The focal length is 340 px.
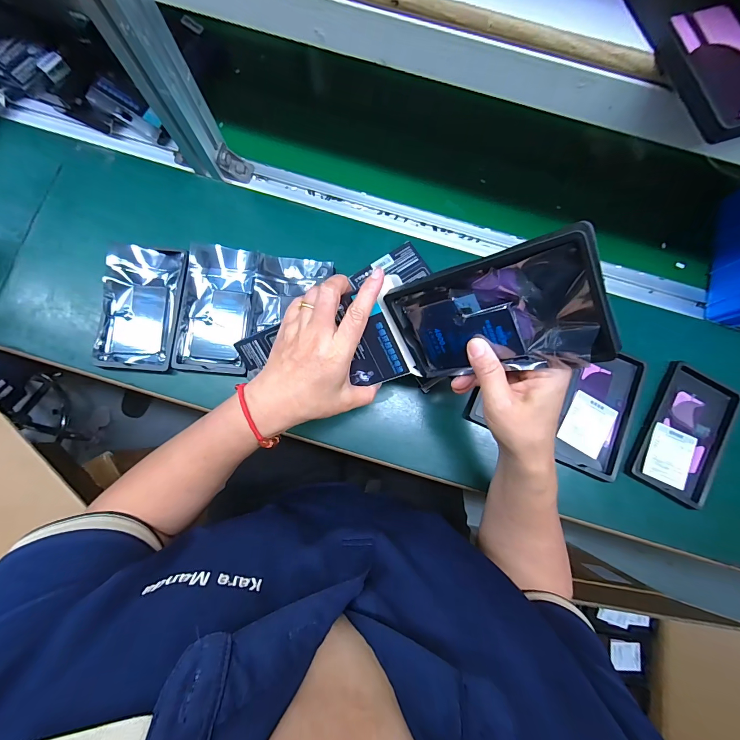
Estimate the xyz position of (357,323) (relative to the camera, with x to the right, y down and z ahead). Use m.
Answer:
(-0.010, -0.040, 0.291)

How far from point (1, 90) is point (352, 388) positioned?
64.1cm

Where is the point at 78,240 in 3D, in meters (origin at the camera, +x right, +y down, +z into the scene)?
(-0.380, -0.169, 0.442)

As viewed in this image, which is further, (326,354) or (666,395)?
(666,395)

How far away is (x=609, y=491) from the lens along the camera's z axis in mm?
423

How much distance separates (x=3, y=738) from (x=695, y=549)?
3.354 feet

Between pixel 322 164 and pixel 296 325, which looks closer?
pixel 296 325

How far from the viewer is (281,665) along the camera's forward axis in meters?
0.170

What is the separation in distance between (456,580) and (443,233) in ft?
1.346

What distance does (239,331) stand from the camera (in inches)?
16.96

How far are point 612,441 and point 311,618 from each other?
0.407 meters

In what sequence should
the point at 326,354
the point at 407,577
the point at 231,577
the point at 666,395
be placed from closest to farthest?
the point at 231,577 → the point at 407,577 → the point at 326,354 → the point at 666,395

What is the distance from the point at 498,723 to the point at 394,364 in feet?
0.807

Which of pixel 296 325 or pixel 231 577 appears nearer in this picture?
pixel 231 577

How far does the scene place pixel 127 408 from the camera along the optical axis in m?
1.107

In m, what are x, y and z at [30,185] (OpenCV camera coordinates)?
(-0.451, -0.245, 0.451)

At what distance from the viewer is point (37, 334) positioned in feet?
1.405

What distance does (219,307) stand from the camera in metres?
0.435

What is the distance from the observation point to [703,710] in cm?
69.8

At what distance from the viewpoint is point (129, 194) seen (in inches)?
18.12

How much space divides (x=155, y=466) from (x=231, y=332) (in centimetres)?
18.3

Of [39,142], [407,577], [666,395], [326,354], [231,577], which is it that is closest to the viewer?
[231,577]

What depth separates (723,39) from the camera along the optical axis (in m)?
0.243
